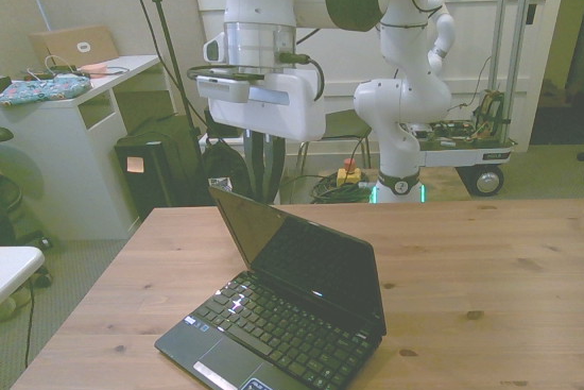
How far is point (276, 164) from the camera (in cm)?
55.2
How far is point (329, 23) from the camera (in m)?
0.535
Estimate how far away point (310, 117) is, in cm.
47.6
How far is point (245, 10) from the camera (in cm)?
46.1
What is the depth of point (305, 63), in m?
0.466
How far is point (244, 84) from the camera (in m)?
0.530
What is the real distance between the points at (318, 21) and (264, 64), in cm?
11.1
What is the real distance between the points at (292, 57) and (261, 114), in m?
0.080
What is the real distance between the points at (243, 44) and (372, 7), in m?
0.162
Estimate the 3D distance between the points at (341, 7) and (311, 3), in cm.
4.1
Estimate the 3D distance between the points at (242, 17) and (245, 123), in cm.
12.9
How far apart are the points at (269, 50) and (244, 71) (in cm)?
4.3
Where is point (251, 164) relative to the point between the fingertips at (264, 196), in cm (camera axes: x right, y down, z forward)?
-1.6, -4.3, -1.8
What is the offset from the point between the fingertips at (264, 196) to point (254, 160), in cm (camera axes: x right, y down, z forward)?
-1.2, -4.7, -1.7
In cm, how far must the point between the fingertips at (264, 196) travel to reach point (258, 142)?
7.4
